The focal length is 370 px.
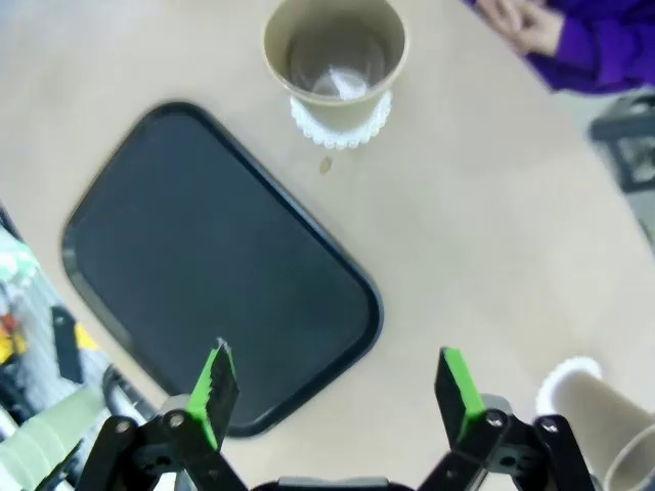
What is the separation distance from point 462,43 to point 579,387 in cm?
39.3

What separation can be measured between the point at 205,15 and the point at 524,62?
13.54 inches

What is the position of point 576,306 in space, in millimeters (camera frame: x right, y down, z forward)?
(271, 56, 349)

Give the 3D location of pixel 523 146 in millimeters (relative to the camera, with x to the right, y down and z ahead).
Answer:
(192, -110, 330)

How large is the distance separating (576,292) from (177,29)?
526 mm

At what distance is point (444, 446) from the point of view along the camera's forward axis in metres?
0.388

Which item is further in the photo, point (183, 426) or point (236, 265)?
point (236, 265)

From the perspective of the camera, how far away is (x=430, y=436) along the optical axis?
1.268 feet

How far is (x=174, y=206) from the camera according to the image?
35.5 cm

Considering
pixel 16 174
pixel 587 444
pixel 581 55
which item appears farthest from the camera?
pixel 16 174

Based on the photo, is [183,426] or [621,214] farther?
[621,214]

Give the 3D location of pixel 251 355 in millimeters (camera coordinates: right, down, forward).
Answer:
(-86, 105, 375)

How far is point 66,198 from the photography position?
368 mm

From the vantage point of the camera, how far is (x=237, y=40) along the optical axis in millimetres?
331

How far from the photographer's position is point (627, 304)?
34.3 cm

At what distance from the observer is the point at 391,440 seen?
0.390 metres

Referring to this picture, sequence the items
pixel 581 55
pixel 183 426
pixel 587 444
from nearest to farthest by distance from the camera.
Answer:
pixel 183 426, pixel 587 444, pixel 581 55

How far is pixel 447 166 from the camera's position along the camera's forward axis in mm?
338

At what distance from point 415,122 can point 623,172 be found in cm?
130.9

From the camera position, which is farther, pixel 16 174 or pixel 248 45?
pixel 16 174

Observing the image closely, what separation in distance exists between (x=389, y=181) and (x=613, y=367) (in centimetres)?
36.5

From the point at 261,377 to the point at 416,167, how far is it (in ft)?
0.880

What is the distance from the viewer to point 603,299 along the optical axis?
34.5 cm
